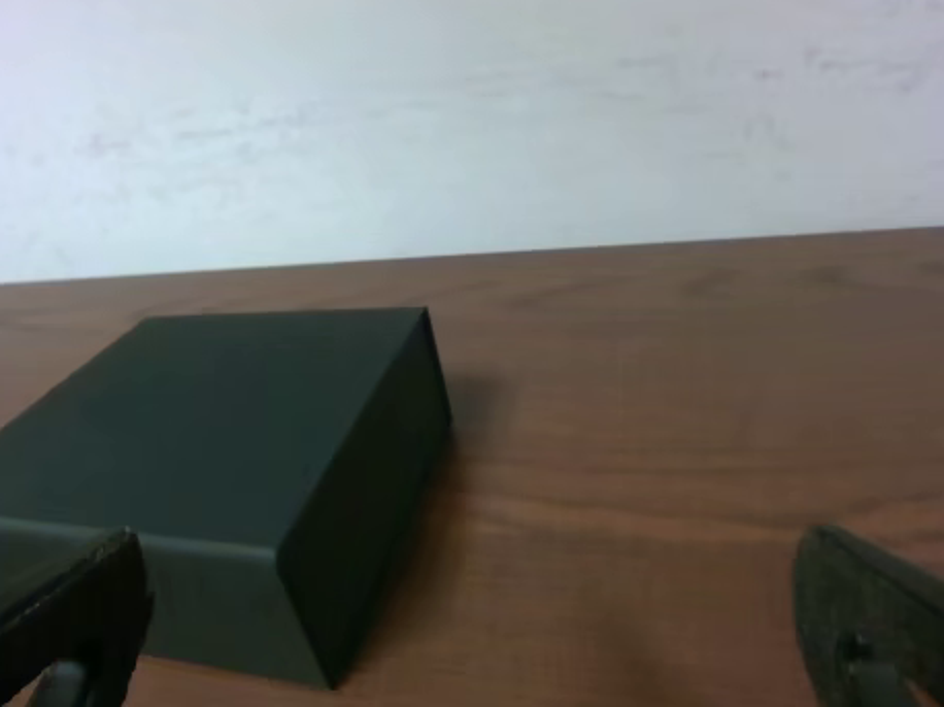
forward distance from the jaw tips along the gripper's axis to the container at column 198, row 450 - 17.3 centimeters
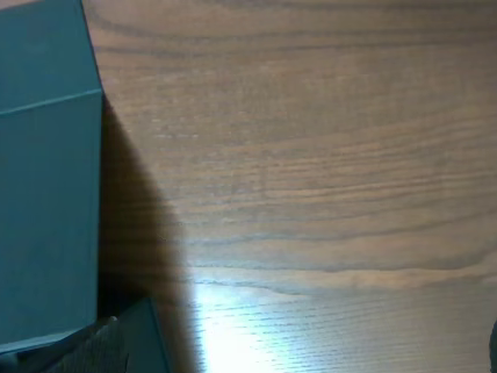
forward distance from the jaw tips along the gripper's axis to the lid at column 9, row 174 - 18.7 centimeters
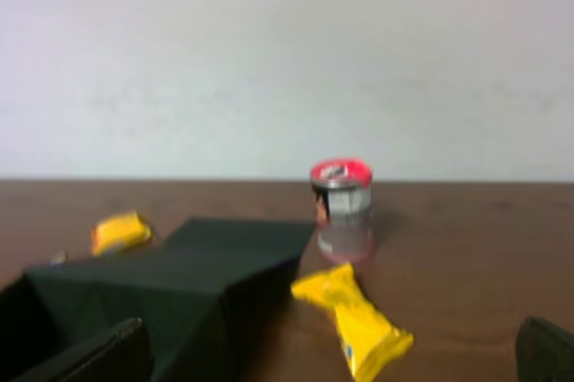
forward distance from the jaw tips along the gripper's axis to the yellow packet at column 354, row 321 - 17.1 centimeters
